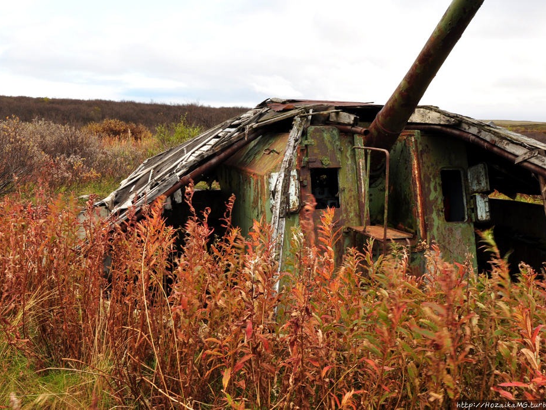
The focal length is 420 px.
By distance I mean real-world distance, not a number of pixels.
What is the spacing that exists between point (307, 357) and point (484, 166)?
3597 mm

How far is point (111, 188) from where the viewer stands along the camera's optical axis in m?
11.0

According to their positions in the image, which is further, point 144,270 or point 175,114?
point 175,114

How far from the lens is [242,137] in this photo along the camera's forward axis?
16.0 feet

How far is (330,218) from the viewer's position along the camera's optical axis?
2154 millimetres

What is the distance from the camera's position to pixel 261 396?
75.4 inches

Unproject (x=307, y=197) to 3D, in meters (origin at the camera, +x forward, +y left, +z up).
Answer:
(3.99, -0.33, 0.08)

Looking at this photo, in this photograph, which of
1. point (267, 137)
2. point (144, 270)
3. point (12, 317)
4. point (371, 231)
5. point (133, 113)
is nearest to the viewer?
point (144, 270)

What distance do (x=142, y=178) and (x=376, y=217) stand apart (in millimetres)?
3124

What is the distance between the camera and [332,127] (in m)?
4.18

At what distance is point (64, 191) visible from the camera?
9.10m

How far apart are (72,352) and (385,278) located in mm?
1951

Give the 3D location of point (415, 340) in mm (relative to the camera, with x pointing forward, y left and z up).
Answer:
(1697, -577, -547)

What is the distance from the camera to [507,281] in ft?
4.83

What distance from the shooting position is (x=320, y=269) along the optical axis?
179cm

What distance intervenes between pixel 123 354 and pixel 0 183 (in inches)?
301

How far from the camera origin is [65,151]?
1231 cm

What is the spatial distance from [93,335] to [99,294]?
0.25m

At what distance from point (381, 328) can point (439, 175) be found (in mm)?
3578

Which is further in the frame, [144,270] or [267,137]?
[267,137]

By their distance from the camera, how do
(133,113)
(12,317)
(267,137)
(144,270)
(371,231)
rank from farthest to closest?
(133,113) > (267,137) > (371,231) > (12,317) > (144,270)

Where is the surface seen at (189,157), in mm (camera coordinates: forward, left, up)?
(4823, 951, 544)
